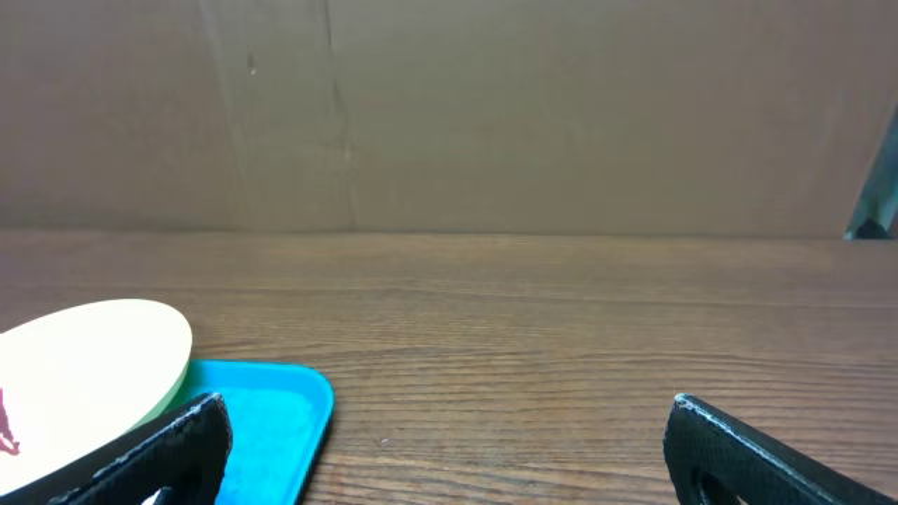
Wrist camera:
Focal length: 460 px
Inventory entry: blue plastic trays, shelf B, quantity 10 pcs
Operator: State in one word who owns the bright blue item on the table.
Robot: Unknown
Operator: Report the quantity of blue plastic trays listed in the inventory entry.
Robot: 10 pcs
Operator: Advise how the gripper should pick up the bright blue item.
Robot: Grip its raised rim gently.
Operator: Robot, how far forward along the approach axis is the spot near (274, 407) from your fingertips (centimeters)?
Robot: 18.9 centimetres
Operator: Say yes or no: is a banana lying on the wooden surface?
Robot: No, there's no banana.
